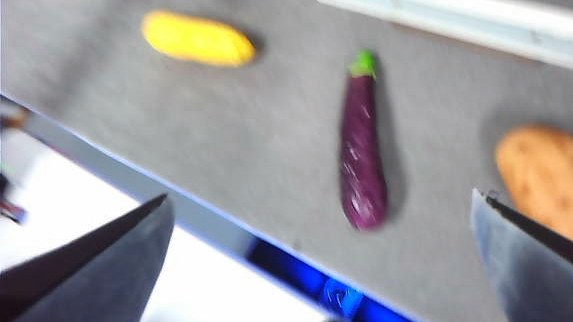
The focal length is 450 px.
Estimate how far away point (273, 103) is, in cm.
46.4
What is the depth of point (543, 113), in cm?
38.2
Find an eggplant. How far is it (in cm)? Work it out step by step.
Position in the image: (362, 143)
Edges: (340, 142), (378, 140)
Size in the image = √((378 − 340)² + (142 − 140)²) = 38 px
Actual size ≈ 3.3 cm
Distance from the camera = focal length × actual size / size in the image = 450 × 3.3 / 38 = 39.1 cm
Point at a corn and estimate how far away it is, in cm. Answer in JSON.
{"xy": [197, 40], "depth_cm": 46.5}
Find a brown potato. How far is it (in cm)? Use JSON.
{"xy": [552, 182], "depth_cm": 31.4}
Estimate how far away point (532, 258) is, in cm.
10.4
